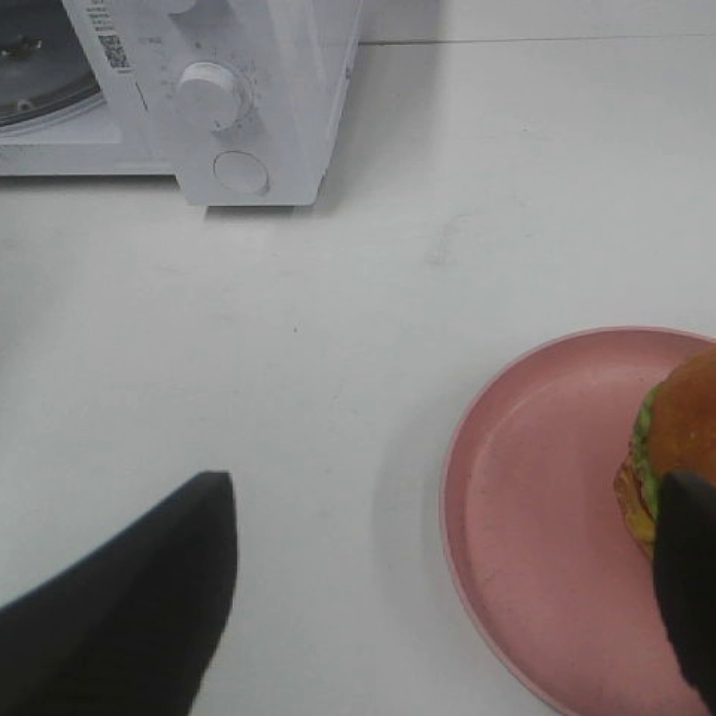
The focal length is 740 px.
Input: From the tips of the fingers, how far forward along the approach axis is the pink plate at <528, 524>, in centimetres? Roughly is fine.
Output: roughly 21 cm
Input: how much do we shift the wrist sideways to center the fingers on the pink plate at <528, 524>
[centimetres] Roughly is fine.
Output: right by 4 cm
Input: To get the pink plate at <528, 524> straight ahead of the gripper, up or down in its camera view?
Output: down
